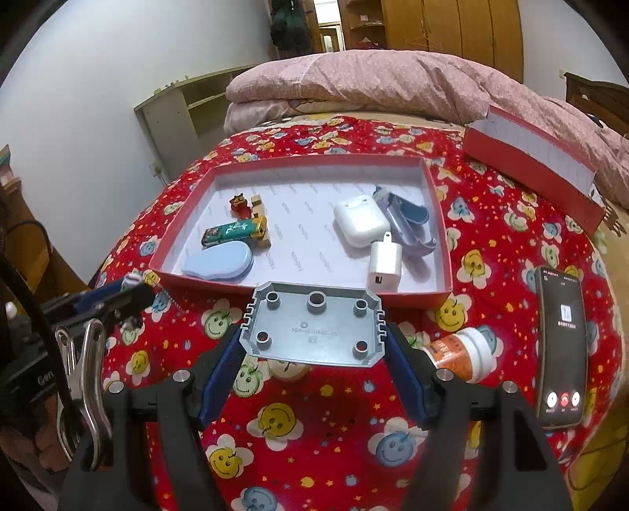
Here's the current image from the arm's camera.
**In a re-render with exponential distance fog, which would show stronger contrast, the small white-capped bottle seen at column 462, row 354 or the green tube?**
the small white-capped bottle

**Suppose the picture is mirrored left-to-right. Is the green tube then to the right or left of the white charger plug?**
right

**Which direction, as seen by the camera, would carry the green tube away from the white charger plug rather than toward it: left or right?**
left

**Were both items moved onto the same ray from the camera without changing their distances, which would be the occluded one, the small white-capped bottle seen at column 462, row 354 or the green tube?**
the green tube

